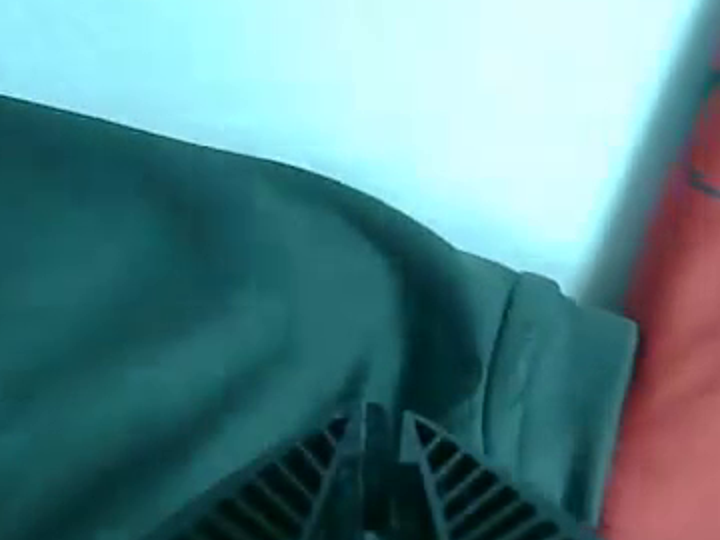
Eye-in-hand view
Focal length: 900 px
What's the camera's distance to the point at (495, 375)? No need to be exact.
17 cm.

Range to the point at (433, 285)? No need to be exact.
18 cm.

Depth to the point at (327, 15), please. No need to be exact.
18 cm.

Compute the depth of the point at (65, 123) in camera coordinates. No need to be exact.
18 cm.

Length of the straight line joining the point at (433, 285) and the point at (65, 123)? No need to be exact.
8 cm.

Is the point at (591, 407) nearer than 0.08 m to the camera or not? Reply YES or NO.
NO.

